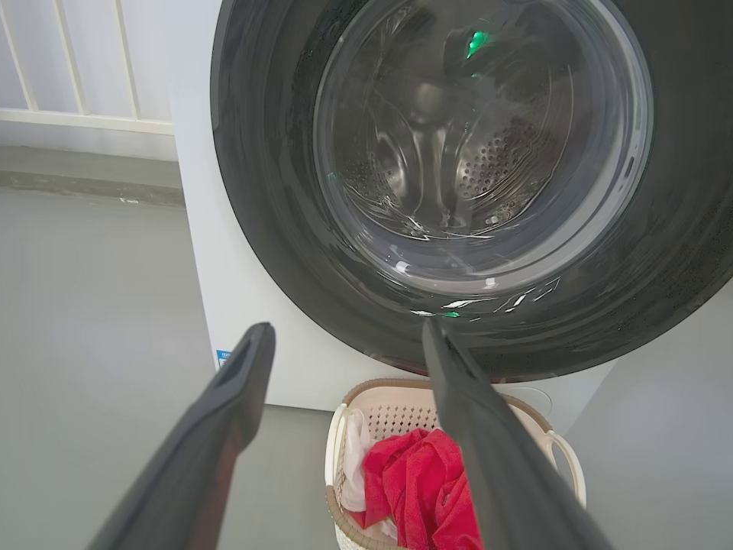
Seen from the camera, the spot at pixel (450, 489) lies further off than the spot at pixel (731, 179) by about 106 mm.
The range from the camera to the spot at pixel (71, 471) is 504 mm.
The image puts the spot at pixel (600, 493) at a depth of 631 mm.
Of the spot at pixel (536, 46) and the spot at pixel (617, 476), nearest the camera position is the spot at pixel (536, 46).
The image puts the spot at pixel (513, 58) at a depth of 393 mm.
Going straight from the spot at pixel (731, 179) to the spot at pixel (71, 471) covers 876 mm.
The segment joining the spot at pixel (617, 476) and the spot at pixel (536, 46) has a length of 729 mm.
